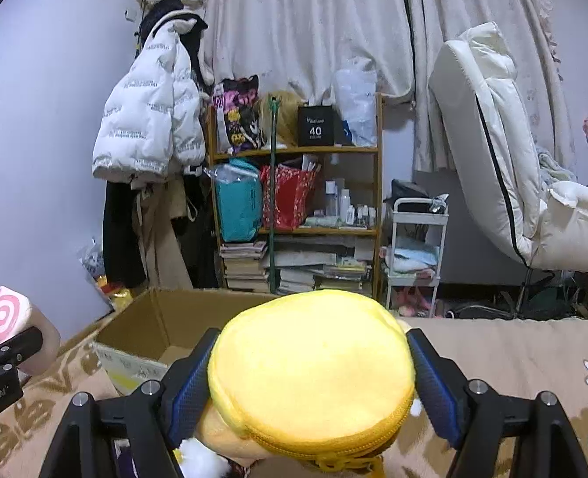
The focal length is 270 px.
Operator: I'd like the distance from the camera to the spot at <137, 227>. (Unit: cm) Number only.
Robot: 101.2
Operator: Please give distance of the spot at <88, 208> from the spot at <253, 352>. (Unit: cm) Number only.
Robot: 134.1
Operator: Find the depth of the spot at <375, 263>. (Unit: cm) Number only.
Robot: 107.5
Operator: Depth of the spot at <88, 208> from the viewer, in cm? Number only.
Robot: 100.7
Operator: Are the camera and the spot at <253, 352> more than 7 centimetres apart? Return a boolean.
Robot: True
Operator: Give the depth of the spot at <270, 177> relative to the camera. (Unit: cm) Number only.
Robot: 103.4
